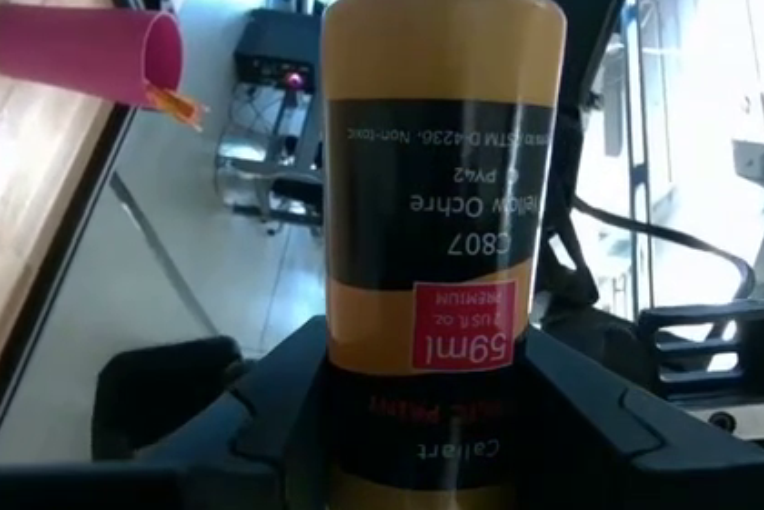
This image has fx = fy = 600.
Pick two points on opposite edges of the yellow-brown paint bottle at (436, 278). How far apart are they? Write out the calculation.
Real span: about 2.9 cm
Edges: (328, 278), (532, 278)
Span in the image = 532 - 328 = 204 px
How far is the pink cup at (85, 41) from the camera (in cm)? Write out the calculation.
Real span: about 6.2 cm
Edges: (83, 92), (87, 10)
Span in the image = sqrt((87 - 83)^2 + (92 - 10)^2) = 82 px
Depth = focal length * real span / span in the image = 600 * 6.2 / 82 = 45.4 cm
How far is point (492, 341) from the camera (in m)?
0.081
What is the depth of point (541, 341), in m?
0.091
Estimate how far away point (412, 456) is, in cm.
8.2
